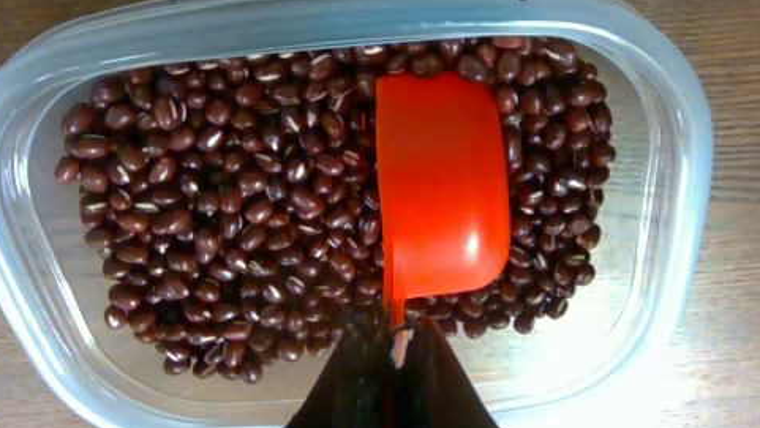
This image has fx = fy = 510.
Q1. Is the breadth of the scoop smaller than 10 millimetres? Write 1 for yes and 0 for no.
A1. 0

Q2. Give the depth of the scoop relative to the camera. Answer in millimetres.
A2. Approximately 114 millimetres.

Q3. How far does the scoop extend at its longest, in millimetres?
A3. Approximately 51 millimetres.

